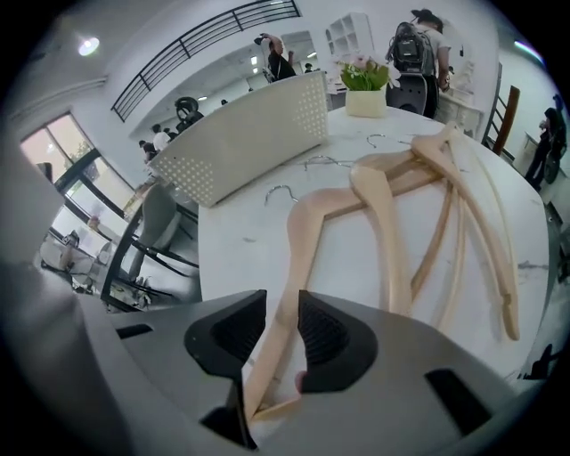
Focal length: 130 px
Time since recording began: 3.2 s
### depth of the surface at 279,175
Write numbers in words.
twenty-five centimetres

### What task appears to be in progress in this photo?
A gripper appears to be picking up wooden hangers from a white table, possibly to tidy them.

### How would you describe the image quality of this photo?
The image is brightly lit but somewhat soft, with strong fisheye distortion and dark corners.

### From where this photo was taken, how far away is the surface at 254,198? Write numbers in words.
twenty-four centimetres

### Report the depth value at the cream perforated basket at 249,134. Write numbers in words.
nineteen centimetres

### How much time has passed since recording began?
3.2 seconds

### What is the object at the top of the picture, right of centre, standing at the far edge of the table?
A potted plant with flowers

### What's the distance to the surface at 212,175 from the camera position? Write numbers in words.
twenty-two centimetres

